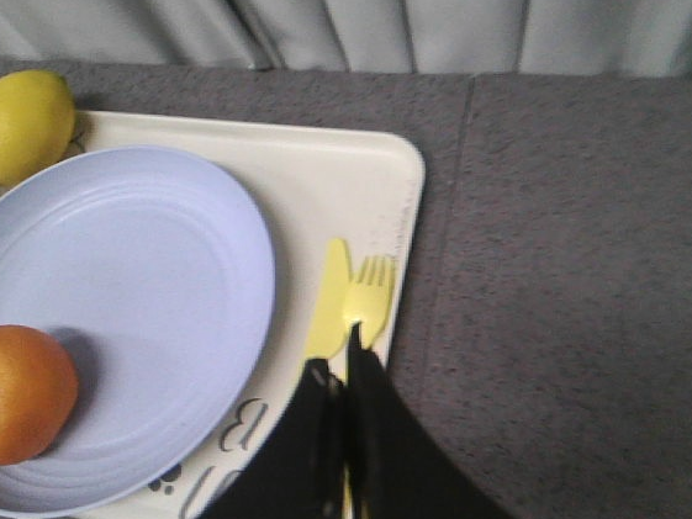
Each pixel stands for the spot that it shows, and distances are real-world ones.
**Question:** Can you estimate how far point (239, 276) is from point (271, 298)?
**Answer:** 3.2 centimetres.

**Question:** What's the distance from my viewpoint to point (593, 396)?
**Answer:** 31.8 centimetres.

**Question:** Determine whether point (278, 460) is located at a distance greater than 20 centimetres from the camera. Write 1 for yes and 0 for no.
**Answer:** 0

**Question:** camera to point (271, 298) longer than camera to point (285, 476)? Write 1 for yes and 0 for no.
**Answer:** 1

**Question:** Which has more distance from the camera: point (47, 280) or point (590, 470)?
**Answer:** Point (47, 280).

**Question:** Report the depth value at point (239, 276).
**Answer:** 37.3 centimetres.

